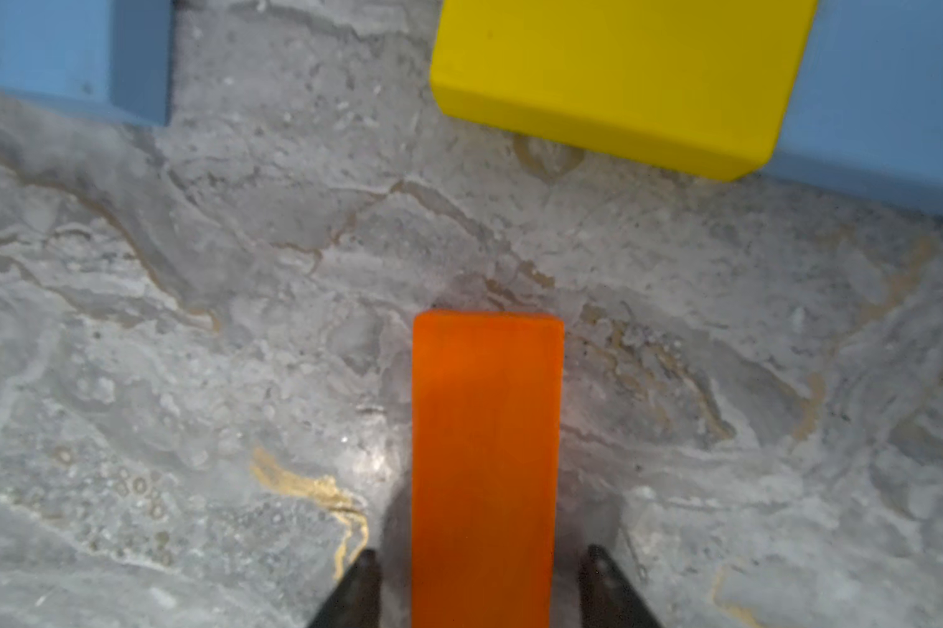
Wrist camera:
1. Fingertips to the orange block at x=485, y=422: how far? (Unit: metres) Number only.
0.041
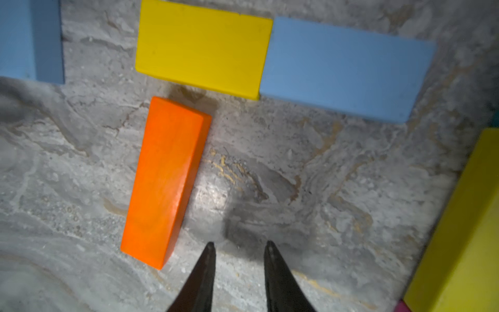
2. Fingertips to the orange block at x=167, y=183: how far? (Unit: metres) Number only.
0.054
